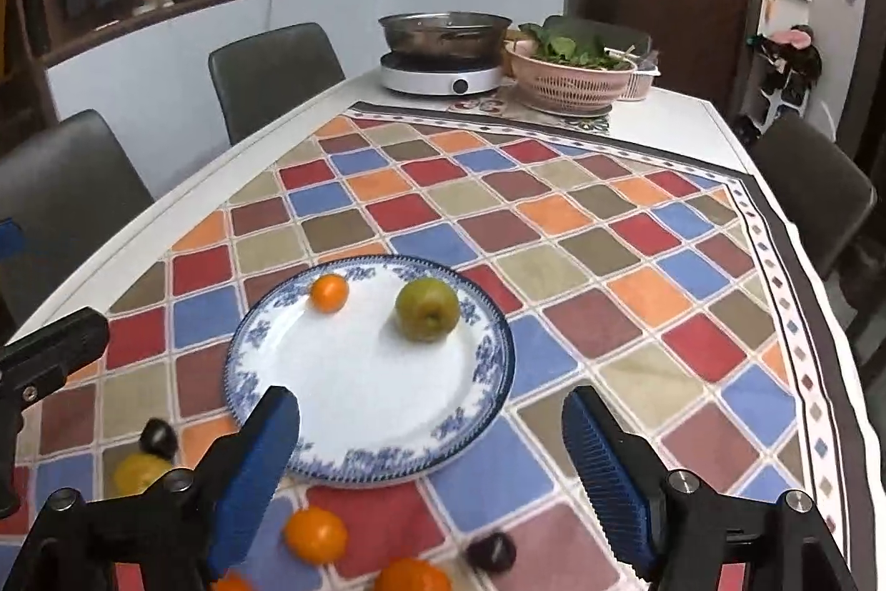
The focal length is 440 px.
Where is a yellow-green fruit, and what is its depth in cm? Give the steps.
Pixel: (425, 303)
Opposite edges: (421, 278), (433, 340)
Size in pixels = sqrt((433 - 421)^2 + (340 - 278)^2) = 63 px
Actual size: about 4.7 cm
Distance = focal length * actual size / size in pixels = 440 * 4.7 / 63 = 32.8 cm
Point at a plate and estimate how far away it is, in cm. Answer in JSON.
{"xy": [389, 406], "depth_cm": 29.5}
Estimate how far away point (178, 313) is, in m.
0.367
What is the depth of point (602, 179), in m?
0.554
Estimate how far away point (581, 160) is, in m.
0.600
